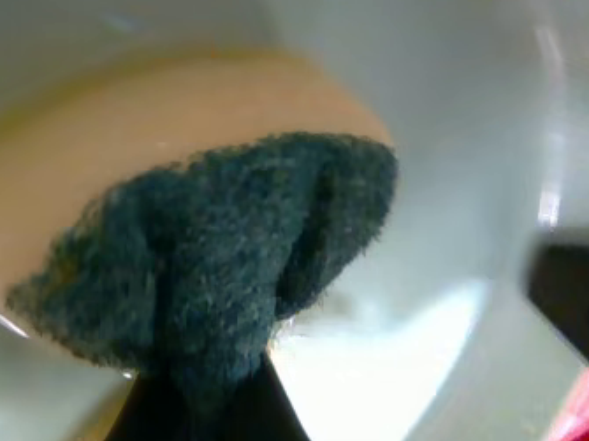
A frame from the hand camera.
Operator: Can you estimate how wide the sponge actually is?
Robot: It measures about 50 mm.
Operator: What is the distance between the camera and the sponge?
Robot: That's 77 mm.
